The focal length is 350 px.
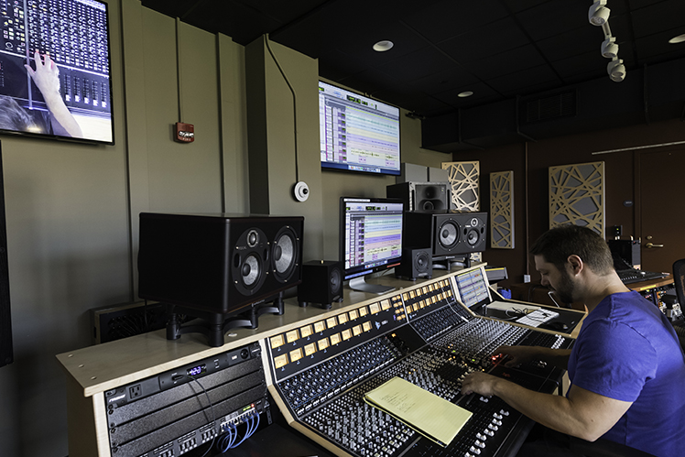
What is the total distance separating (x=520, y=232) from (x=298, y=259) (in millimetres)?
4661

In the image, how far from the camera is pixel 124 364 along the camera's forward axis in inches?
33.2

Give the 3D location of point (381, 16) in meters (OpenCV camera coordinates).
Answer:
(0.22, -1.31, 2.21)

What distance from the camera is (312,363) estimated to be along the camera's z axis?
3.93 ft

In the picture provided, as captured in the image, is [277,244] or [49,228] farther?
[49,228]

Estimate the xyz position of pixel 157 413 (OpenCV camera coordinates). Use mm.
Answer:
(-461, 459, 832)

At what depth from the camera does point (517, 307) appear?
2455 millimetres

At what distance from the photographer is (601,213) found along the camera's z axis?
183 inches

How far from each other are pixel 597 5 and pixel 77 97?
297cm

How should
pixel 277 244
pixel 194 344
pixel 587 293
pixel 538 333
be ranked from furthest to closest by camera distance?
pixel 538 333 > pixel 587 293 > pixel 277 244 > pixel 194 344

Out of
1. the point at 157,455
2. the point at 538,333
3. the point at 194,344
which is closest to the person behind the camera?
the point at 157,455

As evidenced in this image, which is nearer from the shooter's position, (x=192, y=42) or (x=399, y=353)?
(x=399, y=353)

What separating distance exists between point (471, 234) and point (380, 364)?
4.80 feet

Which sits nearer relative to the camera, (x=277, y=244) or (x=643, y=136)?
(x=277, y=244)

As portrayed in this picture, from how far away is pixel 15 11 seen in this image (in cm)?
145

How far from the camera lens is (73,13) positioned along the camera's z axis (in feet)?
5.39

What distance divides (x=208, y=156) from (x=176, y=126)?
28cm

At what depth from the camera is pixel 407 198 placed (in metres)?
3.24

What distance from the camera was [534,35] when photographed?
9.27 ft

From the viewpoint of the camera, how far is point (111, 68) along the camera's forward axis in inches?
70.0

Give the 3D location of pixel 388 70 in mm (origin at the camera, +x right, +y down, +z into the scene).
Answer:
(389, -1417, 3234)

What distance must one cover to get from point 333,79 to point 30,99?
241cm

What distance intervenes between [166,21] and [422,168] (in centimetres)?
283
